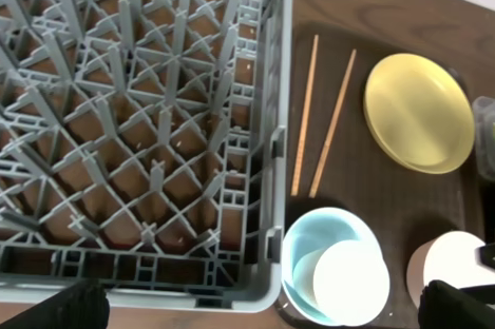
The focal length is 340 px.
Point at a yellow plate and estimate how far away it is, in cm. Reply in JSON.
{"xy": [417, 105], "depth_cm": 50.4}
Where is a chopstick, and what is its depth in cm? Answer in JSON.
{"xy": [348, 69], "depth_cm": 48.8}
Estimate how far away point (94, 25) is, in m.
0.388
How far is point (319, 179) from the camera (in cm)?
42.7
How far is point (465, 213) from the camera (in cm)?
48.4
